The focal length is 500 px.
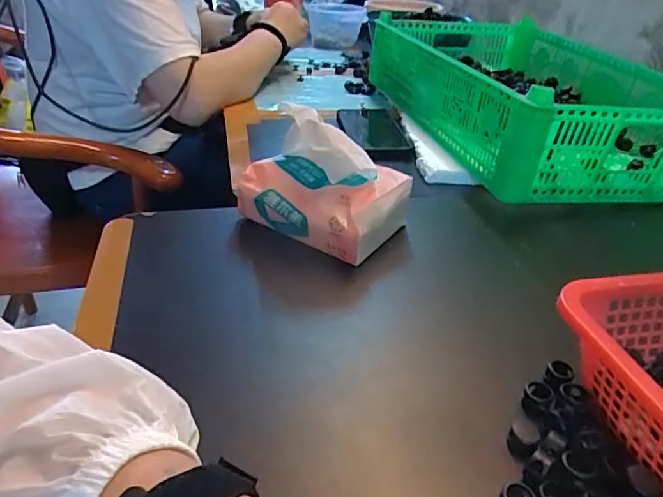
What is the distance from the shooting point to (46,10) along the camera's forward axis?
71.3 cm

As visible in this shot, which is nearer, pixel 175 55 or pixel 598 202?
pixel 598 202

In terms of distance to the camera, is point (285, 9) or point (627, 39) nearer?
point (627, 39)

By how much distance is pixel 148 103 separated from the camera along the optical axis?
0.780 metres

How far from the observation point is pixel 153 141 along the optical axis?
910 mm

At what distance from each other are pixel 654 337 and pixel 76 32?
776mm

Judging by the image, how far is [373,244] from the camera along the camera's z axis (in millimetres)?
437

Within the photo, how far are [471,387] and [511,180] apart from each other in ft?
0.700

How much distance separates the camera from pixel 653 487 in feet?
0.812

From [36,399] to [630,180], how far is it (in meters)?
0.567

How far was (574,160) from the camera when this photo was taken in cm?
50.5

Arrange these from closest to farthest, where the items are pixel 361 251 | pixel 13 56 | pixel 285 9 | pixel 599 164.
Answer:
1. pixel 361 251
2. pixel 599 164
3. pixel 285 9
4. pixel 13 56

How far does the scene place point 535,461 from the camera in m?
0.263

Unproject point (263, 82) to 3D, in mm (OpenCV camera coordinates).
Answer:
(-114, -279, 840)

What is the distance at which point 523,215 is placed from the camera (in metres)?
0.527

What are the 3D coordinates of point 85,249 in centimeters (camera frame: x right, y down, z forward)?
(-50.7, 0.1, 102.5)

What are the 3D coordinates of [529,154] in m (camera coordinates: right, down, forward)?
(0.192, -0.092, 0.489)

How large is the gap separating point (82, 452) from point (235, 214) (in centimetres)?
31.0

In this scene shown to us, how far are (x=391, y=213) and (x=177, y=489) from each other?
0.314 m

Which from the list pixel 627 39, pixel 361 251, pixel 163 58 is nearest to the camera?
pixel 361 251

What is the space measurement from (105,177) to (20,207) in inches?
12.71

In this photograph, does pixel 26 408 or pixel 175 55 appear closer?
pixel 26 408

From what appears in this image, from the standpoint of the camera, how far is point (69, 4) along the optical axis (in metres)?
0.689
